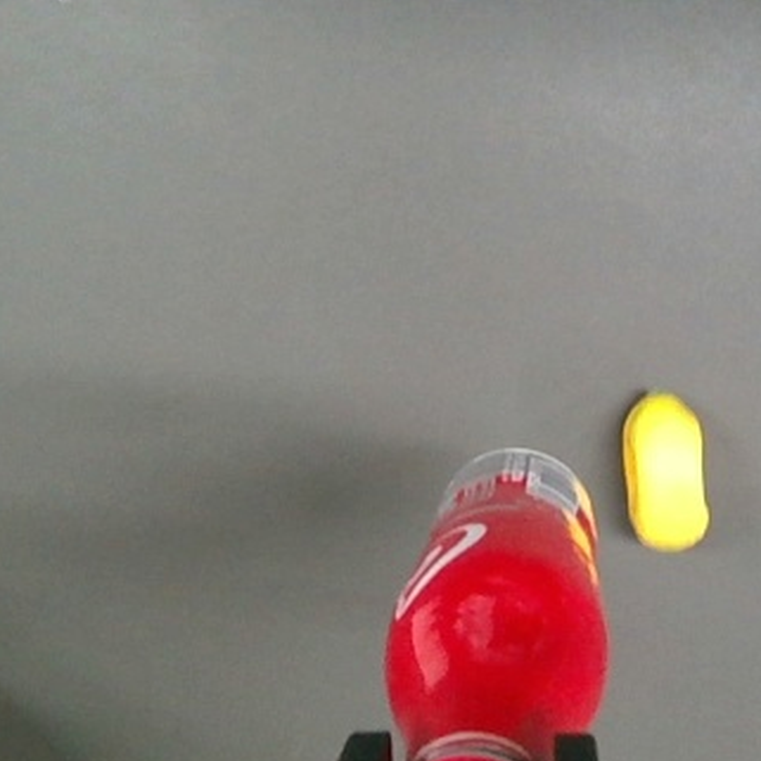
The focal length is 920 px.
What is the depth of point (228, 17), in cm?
45.5
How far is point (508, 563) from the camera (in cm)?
20.2
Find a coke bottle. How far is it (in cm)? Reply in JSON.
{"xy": [494, 641], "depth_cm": 18.3}
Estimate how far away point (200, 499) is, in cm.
52.9
